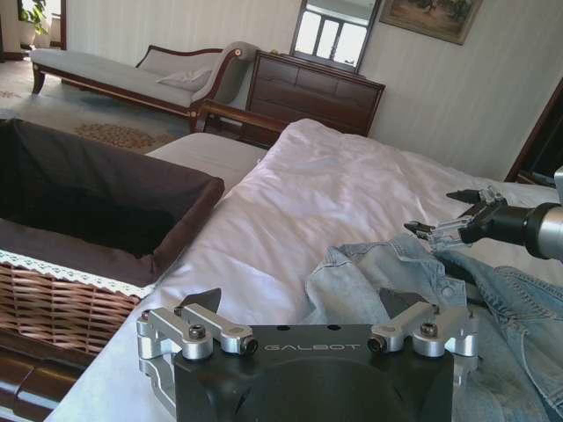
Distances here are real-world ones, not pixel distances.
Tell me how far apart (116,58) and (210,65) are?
1110 millimetres

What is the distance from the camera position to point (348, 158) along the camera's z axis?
1245 mm

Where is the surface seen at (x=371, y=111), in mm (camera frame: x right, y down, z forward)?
(741, -875, 2892)

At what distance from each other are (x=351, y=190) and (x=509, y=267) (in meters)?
0.401

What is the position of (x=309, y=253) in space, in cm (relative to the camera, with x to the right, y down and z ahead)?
(4.2, 6.0, 55.2)

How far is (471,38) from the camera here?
296.5cm

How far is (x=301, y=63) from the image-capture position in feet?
9.307

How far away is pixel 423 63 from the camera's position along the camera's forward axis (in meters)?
3.083

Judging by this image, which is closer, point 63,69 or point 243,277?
point 243,277

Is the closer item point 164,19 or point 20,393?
point 20,393

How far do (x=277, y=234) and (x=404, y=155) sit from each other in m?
1.188

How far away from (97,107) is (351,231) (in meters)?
3.075

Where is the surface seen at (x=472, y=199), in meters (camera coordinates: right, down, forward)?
(0.296, -0.026, 0.539)

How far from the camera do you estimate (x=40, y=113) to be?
8.285 feet

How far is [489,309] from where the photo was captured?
526 millimetres

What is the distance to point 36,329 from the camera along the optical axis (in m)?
0.432

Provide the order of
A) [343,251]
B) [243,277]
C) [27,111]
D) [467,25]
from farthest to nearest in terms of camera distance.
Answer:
1. [467,25]
2. [27,111]
3. [343,251]
4. [243,277]

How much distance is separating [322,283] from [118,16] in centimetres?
371.4

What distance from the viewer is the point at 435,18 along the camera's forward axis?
292.5 centimetres

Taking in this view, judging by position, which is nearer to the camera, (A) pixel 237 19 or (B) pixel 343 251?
(B) pixel 343 251

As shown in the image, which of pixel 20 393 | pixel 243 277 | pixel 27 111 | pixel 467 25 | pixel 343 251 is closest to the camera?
pixel 20 393

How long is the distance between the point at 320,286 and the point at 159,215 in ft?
1.219

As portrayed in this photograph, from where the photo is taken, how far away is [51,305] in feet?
1.347
